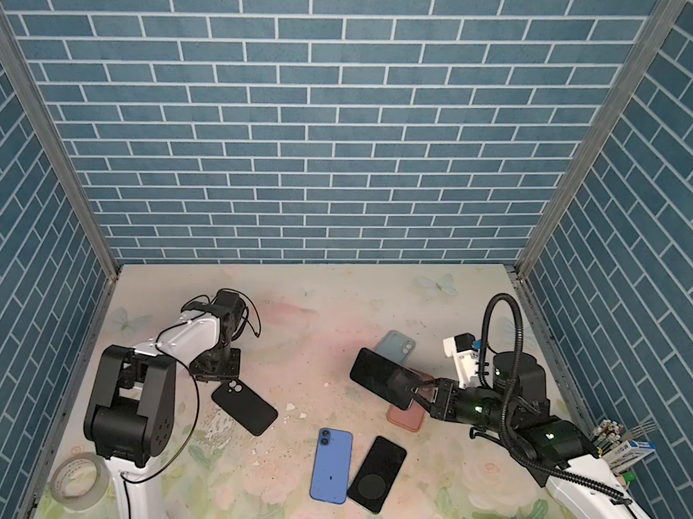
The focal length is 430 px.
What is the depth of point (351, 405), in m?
0.969
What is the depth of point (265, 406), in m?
0.956
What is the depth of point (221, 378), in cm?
88.7
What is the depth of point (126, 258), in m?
1.251
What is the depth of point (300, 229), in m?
1.161
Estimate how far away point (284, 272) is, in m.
1.236
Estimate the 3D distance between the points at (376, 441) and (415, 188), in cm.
61.6
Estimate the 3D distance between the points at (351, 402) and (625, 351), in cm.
57.2
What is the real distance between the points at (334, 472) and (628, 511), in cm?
50.1
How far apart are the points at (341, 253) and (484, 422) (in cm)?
68.7
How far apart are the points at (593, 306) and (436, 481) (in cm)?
54.5
